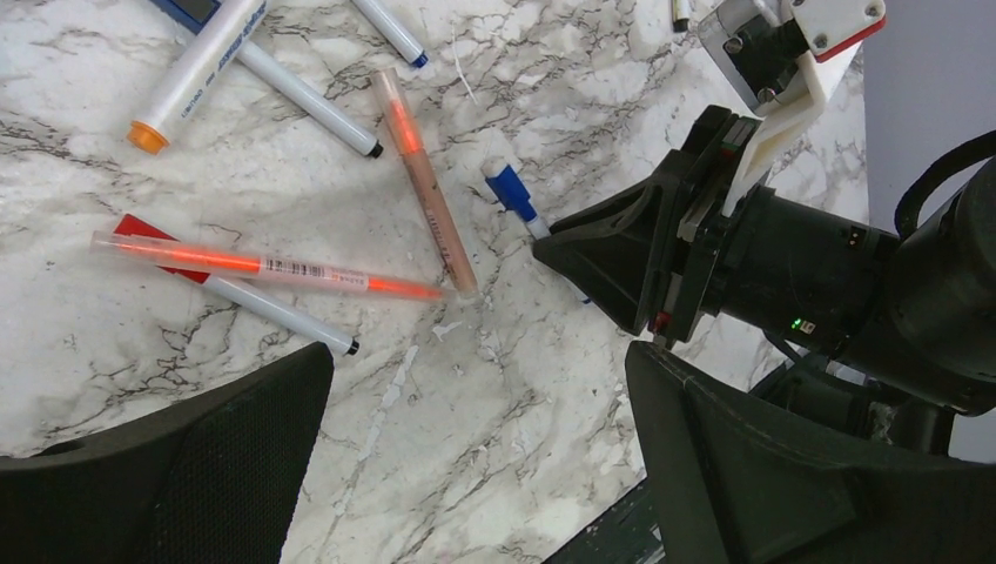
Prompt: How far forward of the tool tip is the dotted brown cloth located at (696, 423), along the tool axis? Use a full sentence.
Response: The camera can't see the dotted brown cloth from here.

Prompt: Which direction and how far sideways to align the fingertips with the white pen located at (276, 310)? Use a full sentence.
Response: The off-center distance of the white pen located at (276, 310) from the gripper centerline is 89 millimeters left.

